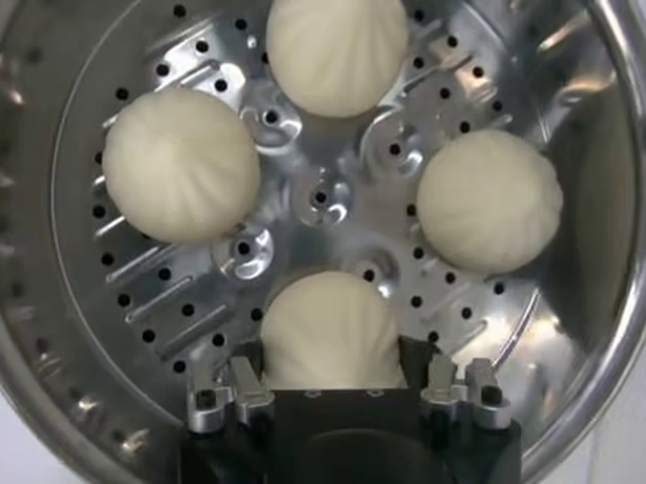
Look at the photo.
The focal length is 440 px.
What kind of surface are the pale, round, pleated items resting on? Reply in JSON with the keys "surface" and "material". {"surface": "round steamer tray with holes", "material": "shiny metal"}
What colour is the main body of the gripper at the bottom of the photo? The main body of the gripper is black.
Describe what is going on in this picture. Four round, pleated buns sit in a shiny metal steamer with a perforated base, seen from above. A gripper at the bottom of the view has its jaws on either side of the nearest bun.
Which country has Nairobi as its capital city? Kenya
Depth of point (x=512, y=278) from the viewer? The depth is 24.7 cm.
